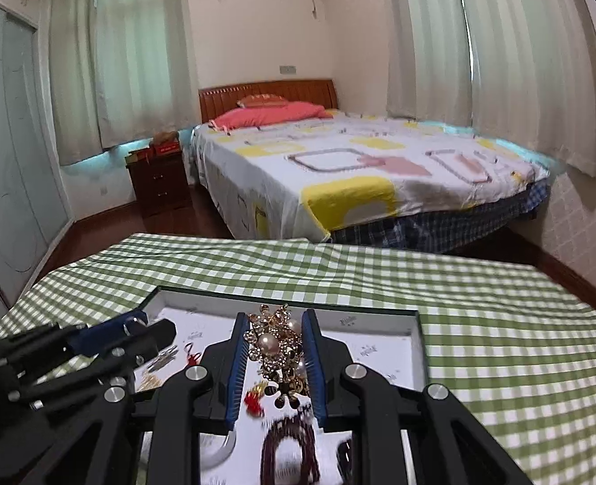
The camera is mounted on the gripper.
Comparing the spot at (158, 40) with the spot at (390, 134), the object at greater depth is the spot at (158, 40).
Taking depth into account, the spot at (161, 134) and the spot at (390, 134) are 1.69 meters apart.
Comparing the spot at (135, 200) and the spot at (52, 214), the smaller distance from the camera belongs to the spot at (52, 214).
